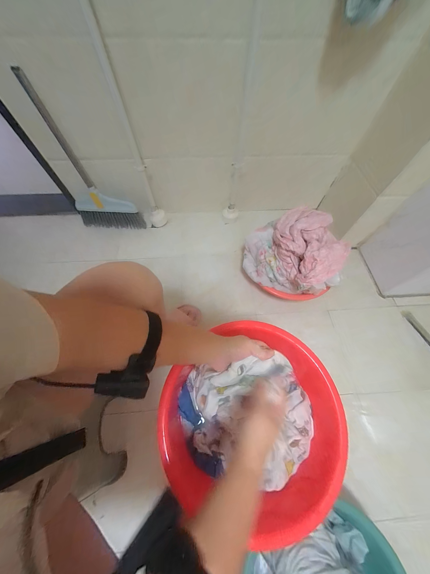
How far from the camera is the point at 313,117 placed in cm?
71.7

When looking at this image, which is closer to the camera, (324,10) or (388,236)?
(324,10)

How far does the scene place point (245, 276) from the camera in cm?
83.4

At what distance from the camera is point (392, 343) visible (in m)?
0.74

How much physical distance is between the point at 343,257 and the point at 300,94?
1.995 ft

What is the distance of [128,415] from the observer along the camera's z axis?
2.050ft

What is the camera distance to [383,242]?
74.8 centimetres

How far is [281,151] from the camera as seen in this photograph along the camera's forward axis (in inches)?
31.55

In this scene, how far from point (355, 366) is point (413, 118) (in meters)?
0.97

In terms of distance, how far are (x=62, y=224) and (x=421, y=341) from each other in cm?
166.4

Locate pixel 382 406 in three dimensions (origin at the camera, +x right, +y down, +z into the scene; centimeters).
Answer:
(57.4, 40.9, 65.7)

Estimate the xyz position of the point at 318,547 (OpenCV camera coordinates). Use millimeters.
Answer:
(231, 583, 430)

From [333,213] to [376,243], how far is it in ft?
0.69

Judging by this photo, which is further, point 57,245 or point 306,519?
point 57,245

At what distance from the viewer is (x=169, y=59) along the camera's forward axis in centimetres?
51.1

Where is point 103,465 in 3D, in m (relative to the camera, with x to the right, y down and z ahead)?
(-0.295, 0.472, 0.507)

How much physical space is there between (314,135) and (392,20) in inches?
11.37

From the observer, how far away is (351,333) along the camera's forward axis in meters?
0.76

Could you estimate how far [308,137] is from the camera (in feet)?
2.54

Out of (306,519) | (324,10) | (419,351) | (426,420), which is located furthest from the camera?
(419,351)

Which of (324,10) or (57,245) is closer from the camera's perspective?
(324,10)

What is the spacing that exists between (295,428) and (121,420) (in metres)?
0.53

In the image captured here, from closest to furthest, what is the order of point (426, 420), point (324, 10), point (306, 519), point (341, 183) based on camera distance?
point (306, 519)
point (324, 10)
point (426, 420)
point (341, 183)
